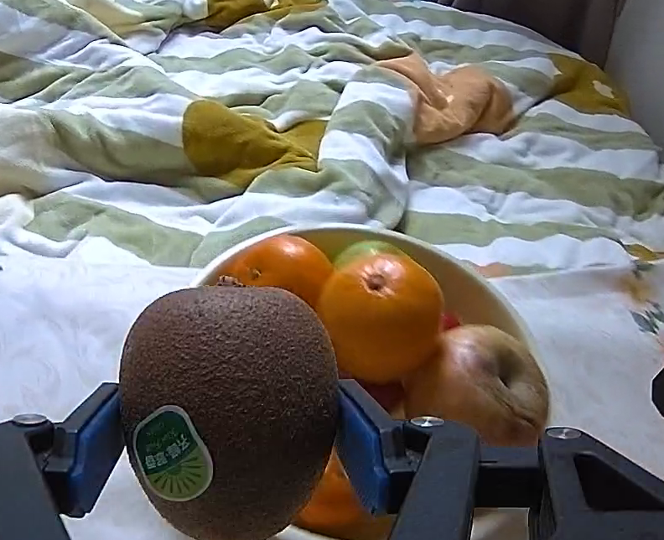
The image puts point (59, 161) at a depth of 656 millimeters.
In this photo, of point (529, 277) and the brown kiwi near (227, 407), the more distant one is point (529, 277).
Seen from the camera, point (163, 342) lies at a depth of 127 millimeters.
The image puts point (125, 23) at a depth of 891 millimeters.
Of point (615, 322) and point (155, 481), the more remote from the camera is point (615, 322).
